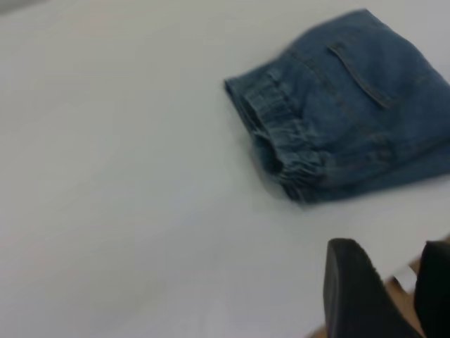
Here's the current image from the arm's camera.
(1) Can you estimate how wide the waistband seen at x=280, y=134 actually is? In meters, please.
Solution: Looks like 0.058 m.
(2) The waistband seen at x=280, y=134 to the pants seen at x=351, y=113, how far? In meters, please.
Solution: Looks like 0.093 m.
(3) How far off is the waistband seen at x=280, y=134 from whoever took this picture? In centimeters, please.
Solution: Around 48.7 cm.
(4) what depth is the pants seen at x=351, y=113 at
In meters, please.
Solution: Roughly 0.510 m.
